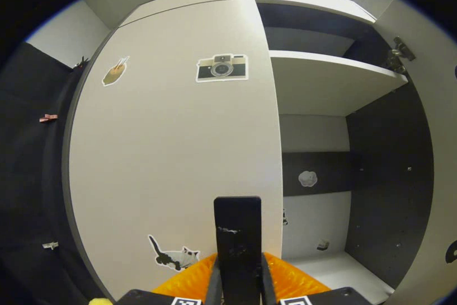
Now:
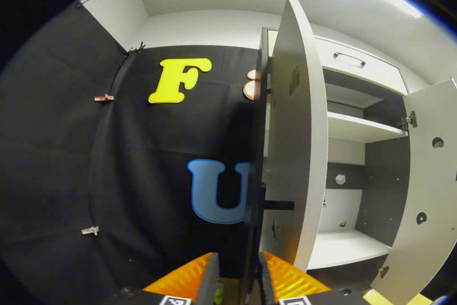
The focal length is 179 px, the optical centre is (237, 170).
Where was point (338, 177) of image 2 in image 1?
[302, 176]
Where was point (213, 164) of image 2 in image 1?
hidden
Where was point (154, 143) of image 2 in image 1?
hidden
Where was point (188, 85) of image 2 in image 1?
hidden
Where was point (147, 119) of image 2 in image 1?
hidden
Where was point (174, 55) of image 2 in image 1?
hidden
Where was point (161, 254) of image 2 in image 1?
hidden
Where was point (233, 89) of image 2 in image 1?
hidden
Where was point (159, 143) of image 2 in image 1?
hidden
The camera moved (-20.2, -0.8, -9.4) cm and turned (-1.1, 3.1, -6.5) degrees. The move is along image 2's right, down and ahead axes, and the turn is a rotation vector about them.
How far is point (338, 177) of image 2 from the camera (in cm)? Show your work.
Same point in image 1: (302, 176)
Lens distortion: too large to triangulate
Depth by eye ≈ 56.2 cm
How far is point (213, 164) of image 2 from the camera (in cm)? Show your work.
Same point in image 1: hidden, so can't triangulate
Depth by eye ≈ 66.1 cm
